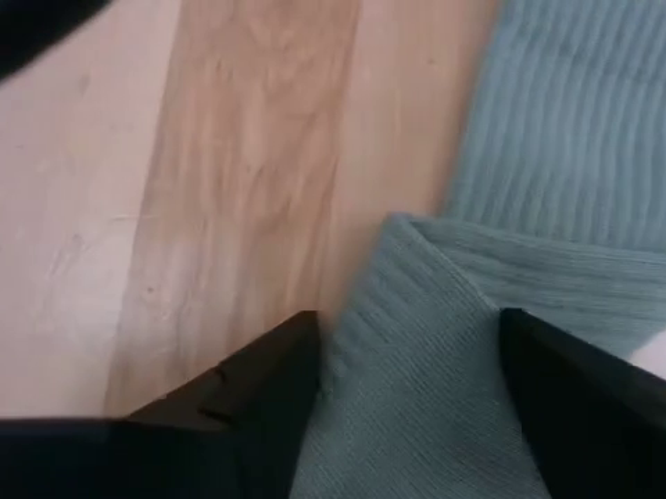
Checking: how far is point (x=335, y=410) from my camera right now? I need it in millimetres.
102 millimetres
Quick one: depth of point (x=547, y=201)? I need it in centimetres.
11.0 centimetres
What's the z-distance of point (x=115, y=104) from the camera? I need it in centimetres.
11.2 centimetres
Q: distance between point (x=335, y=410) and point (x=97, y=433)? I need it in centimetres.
7.2 centimetres
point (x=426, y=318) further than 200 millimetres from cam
No
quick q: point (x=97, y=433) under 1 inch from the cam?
No
